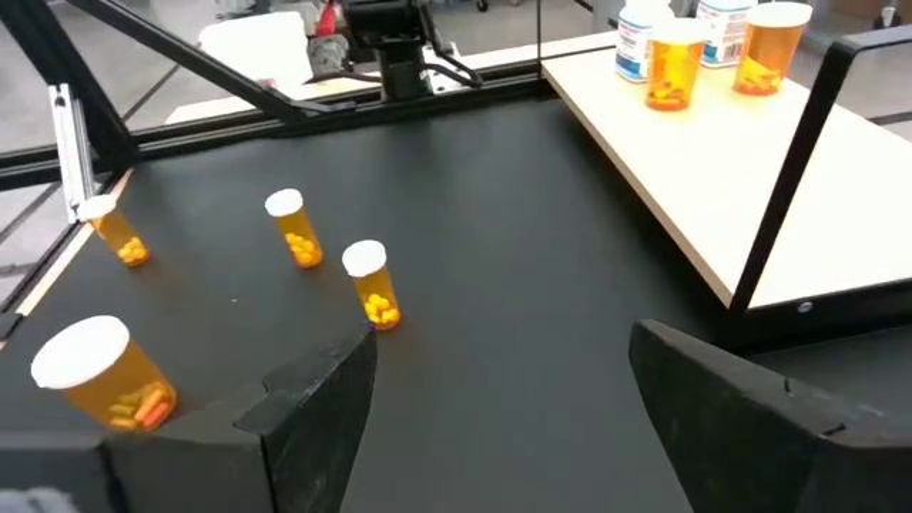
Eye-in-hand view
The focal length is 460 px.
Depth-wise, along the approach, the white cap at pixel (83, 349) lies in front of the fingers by 0.12 meters.
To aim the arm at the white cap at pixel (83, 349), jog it 0.22 meters to the left and 0.08 meters down.
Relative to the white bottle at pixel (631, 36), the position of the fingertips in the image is lower.
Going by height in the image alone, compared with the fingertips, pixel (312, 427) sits lower.
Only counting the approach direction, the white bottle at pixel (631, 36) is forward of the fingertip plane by 0.39 meters.
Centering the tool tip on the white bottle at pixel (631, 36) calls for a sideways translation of 0.15 meters to the right.
